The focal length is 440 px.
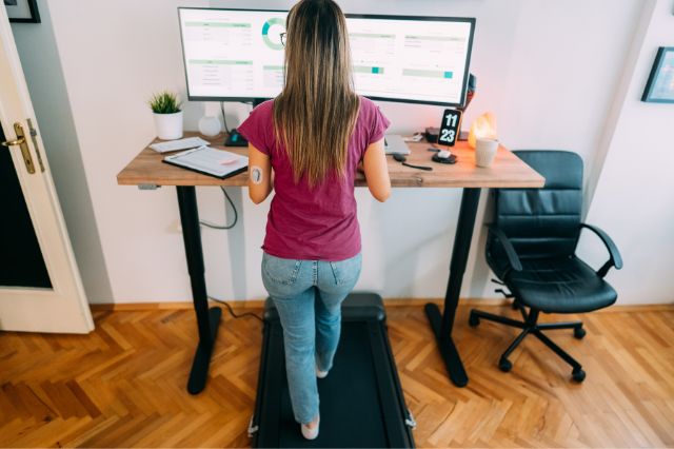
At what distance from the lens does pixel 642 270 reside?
2.55 metres

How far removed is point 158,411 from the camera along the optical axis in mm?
1896

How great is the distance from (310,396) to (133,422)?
819 mm

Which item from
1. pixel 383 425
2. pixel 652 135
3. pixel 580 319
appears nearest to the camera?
pixel 383 425

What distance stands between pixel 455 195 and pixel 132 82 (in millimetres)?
1653

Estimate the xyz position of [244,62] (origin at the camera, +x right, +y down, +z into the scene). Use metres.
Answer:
(-0.37, -0.65, 1.77)

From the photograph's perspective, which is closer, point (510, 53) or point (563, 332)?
point (510, 53)

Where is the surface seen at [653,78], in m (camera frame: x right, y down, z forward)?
(1.44, -0.66, 2.00)

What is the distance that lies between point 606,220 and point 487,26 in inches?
49.0

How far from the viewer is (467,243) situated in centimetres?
203

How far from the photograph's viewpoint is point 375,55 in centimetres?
180

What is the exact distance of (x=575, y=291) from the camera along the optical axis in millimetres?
1991

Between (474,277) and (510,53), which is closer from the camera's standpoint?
(510,53)

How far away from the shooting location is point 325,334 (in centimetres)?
173

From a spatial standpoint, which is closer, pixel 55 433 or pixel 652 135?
pixel 55 433

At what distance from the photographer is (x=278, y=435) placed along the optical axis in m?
1.71

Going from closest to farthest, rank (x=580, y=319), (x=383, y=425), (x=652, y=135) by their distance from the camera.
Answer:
(x=383, y=425), (x=652, y=135), (x=580, y=319)

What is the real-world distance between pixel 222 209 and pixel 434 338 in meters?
1.32

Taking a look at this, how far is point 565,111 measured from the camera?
7.01 feet

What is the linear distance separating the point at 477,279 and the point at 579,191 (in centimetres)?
73

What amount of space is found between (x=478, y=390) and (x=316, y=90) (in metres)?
1.63

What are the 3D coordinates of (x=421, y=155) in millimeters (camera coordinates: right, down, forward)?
(359, -292, 1853)

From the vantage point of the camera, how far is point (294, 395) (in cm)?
162
